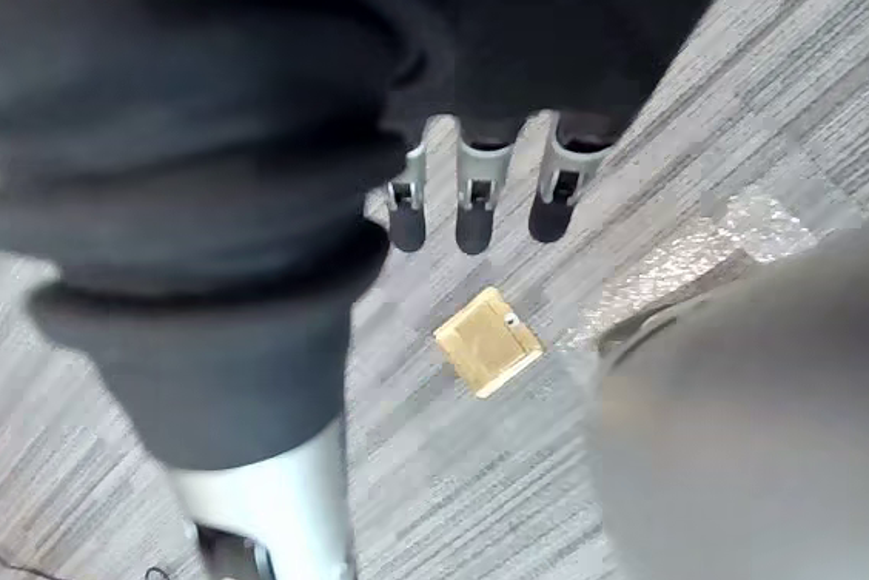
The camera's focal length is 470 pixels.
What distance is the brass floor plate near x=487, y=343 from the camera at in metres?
0.624

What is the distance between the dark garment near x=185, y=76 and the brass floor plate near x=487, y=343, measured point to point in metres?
0.598

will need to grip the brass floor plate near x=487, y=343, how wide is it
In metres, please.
0.110

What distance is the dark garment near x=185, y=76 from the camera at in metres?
0.037

